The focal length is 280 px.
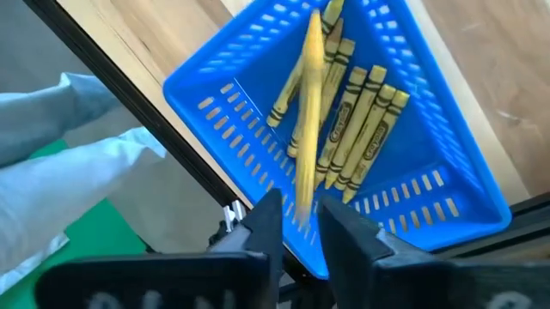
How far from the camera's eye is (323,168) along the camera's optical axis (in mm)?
199

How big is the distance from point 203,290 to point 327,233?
0.060 meters

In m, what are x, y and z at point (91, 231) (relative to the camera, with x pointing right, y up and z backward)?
(-1.072, -0.433, -1.567)

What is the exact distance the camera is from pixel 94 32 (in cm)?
19.9

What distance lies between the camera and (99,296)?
37 millimetres

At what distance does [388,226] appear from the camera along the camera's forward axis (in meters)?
0.177

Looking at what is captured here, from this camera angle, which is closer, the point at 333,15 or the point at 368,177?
the point at 333,15

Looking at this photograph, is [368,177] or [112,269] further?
[368,177]

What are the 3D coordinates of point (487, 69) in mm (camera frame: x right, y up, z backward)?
(117, 48, -156)

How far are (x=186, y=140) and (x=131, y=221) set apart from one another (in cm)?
164.7

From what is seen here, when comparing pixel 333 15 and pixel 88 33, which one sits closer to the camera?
pixel 333 15

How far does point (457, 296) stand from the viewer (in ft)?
0.124

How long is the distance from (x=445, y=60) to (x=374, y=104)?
0.046 metres

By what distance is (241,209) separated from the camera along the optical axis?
0.819ft

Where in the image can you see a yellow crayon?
(310,112)

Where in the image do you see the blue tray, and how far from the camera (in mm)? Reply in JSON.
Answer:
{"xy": [206, 90], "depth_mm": 163}

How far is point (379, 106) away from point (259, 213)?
11.9 cm

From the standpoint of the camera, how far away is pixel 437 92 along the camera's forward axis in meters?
0.115

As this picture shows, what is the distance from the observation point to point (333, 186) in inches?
8.14
